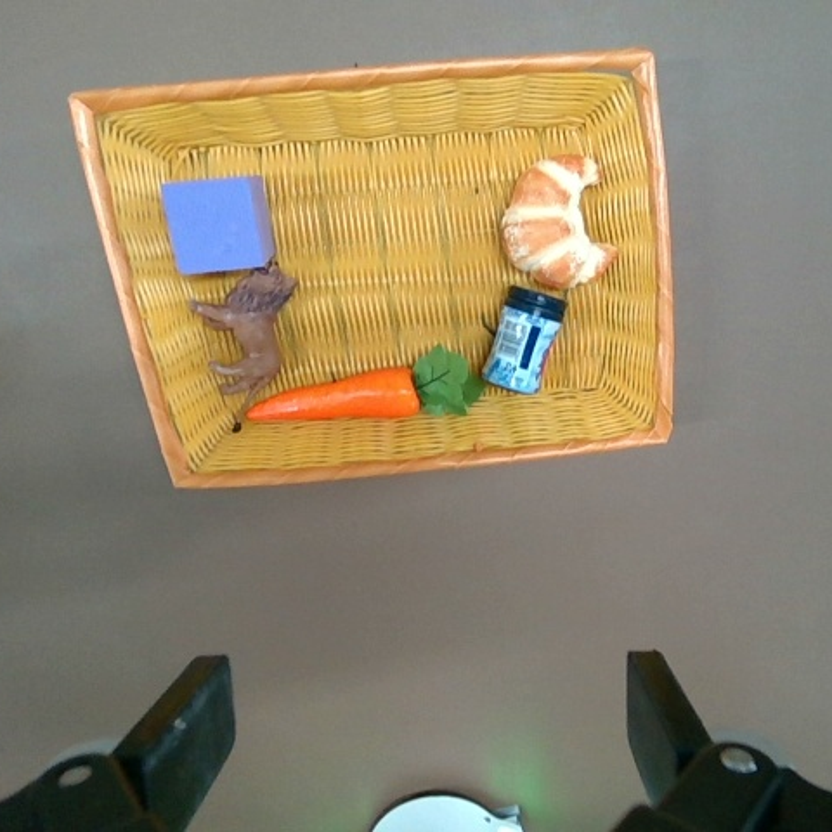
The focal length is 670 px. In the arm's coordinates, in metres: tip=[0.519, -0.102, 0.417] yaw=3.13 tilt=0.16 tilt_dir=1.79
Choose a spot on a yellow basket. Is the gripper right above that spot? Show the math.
Yellow basket: at (390, 165)
Spot straight below the gripper: (439, 365)
Gap right in the image ≈ -0.034 m
Gap up in the image ≈ 0.150 m
Image right, in the arm's axes = (cos(yaw), sin(yaw)) = (cos(3.13), sin(3.13)) = (-1.000, 0.012)
Image up, in the arm's axes = (-sin(yaw), cos(yaw)) = (-0.012, -1.000)
Move = gap right · image right + gap up · image up = -0.034 · (-1.000, 0.012) + 0.150 · (-0.012, -1.000) = (0.032, -0.150) m
Target = tip + move = (0.519, -0.102) + (0.032, -0.150) = (0.551, -0.252) m
Distance to move = √(0.032² + (-0.150)²) = 0.153 m
Lined up (within 0.02 m)? 0.153 ≥ 0.02, so no
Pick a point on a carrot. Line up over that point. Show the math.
Carrot: at (382, 394)
Spot straight below the gripper: (439, 365)
Gap right in the image ≈ -0.046 m
Gap up in the image ≈ -0.024 m
Image right, in the arm's axes = (cos(yaw), sin(yaw)) = (cos(3.13), sin(3.13)) = (-1.000, 0.012)
Image up, in the arm's axes = (-sin(yaw), cos(yaw)) = (-0.012, -1.000)
Move = gap right · image right + gap up · image up = -0.046 · (-1.000, 0.012) + (-0.024) · (-0.012, -1.000) = (0.046, 0.023) m
Target = tip + move = (0.519, -0.102) + (0.046, 0.023) = (0.565, -0.079) m
Distance to move = √(0.046² + 0.023²) = 0.051 m
Lined up before the move (within 0.02 m)? 0.051 ≥ 0.02, so no
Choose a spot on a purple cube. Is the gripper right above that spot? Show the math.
Purple cube: at (221, 229)
Spot straight below the gripper: (439, 365)
Gap right in the image ≈ -0.146 m
Gap up in the image ≈ 0.103 m
Image right, in the arm's axes = (cos(yaw), sin(yaw)) = (cos(3.13), sin(3.13)) = (-1.000, 0.012)
Image up, in the arm's axes = (-sin(yaw), cos(yaw)) = (-0.012, -1.000)
Move = gap right · image right + gap up · image up = -0.146 · (-1.000, 0.012) + 0.103 · (-0.012, -1.000) = (0.145, -0.105) m
Target = tip + move = (0.519, -0.102) + (0.145, -0.105) = (0.664, -0.207) m
Distance to move = √(0.145² + (-0.105)²) = 0.179 m
Lined up (within 0.02 m)? 0.179 ≥ 0.02, so no
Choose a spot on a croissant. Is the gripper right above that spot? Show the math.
Croissant: at (548, 243)
Spot straight below the gripper: (439, 365)
Gap right in the image ≈ 0.082 m
Gap up in the image ≈ 0.091 m
Image right, in the arm's axes = (cos(yaw), sin(yaw)) = (cos(3.13), sin(3.13)) = (-1.000, 0.012)
Image up, in the arm's axes = (-sin(yaw), cos(yaw)) = (-0.012, -1.000)
Move = gap right · image right + gap up · image up = 0.082 · (-1.000, 0.012) + 0.091 · (-0.012, -1.000) = (-0.083, -0.090) m
Target = tip + move = (0.519, -0.102) + (-0.083, -0.090) = (0.436, -0.192) m
Distance to move = √((-0.083)² + (-0.090)²) = 0.122 m
Lined up (within 0.02 m)? 0.122 ≥ 0.02, so no
